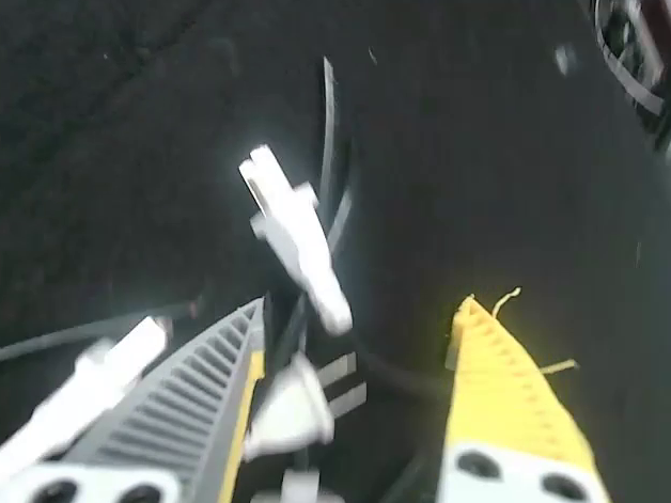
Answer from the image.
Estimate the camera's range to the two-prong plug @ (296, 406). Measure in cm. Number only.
14.1

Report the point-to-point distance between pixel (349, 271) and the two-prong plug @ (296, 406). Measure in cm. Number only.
4.7

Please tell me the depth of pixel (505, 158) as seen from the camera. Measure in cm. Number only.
19.1

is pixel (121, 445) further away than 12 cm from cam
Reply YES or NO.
NO

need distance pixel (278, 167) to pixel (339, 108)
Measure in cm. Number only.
3.0

